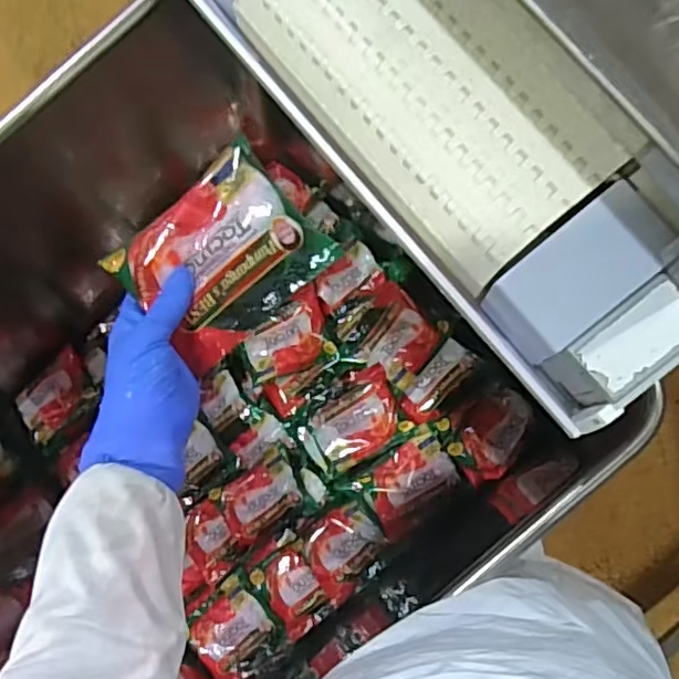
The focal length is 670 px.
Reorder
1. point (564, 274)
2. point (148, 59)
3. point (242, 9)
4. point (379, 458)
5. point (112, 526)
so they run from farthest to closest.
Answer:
point (148, 59) > point (379, 458) > point (242, 9) > point (564, 274) > point (112, 526)

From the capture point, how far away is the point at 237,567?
99.7cm

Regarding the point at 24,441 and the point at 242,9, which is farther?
the point at 24,441

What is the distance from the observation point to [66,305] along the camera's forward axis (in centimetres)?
109.3

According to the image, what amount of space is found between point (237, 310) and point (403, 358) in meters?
0.549

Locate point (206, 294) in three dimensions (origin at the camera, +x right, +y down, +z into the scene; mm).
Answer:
(-99, -31, 493)

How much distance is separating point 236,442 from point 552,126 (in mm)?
710

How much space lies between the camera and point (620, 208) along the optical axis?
1.552ft

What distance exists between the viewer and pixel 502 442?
3.149ft

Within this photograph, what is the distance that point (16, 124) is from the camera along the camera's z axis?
697mm

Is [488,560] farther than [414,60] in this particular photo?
Yes

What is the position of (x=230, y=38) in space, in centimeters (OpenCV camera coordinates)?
(-9.1, -24.2, 57.6)

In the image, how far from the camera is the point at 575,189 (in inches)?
18.70

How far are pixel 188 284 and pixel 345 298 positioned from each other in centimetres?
58.0

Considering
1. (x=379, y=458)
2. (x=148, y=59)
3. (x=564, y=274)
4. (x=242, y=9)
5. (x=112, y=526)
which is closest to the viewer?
(x=112, y=526)

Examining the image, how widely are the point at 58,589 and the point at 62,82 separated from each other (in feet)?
1.769

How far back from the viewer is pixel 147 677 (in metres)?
0.339

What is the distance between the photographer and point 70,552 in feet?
1.243

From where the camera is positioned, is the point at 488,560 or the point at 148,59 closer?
the point at 488,560

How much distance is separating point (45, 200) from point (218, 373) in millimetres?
407

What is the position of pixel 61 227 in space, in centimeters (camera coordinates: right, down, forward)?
(-47.5, -18.7, 114.1)

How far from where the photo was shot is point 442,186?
0.495 metres

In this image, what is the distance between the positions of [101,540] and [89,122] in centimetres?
90.1
